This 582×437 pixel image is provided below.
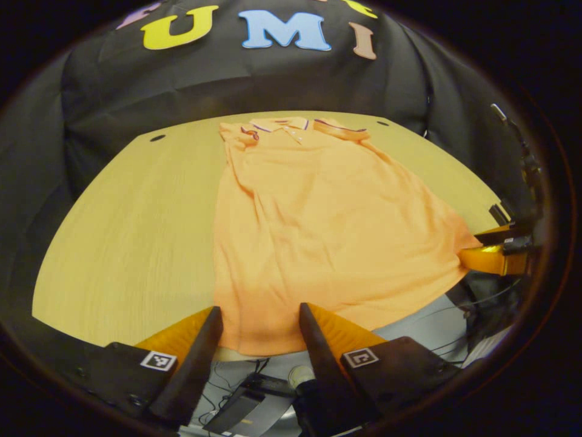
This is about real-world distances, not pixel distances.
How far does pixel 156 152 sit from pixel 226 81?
0.459 meters

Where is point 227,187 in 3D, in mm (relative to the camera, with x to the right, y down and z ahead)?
(-94, -54, 273)

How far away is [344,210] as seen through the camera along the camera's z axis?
250mm

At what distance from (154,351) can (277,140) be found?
1.511ft

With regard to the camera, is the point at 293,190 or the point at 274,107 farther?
the point at 274,107

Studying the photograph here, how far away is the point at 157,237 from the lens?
19.5 cm

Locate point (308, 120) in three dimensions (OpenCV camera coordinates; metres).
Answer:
(0.077, -0.393, 0.609)

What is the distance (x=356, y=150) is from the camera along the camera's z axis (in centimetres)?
39.4

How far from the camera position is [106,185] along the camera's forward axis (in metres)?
0.279

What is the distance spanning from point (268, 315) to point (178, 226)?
0.531ft

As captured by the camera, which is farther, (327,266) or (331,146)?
(331,146)

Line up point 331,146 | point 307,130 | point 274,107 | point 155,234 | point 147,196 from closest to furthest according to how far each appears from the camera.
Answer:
point 155,234
point 147,196
point 331,146
point 307,130
point 274,107

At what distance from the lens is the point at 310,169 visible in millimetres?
320

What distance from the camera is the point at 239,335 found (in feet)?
0.418

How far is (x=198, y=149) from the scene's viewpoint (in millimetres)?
390

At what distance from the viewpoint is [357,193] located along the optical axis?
0.915ft

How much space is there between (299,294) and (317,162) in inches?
10.42

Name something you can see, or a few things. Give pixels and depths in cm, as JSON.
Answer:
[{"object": "wooden table", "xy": [137, 224], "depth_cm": 20.6}, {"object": "orange polo shirt", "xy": [319, 224], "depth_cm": 22.8}]
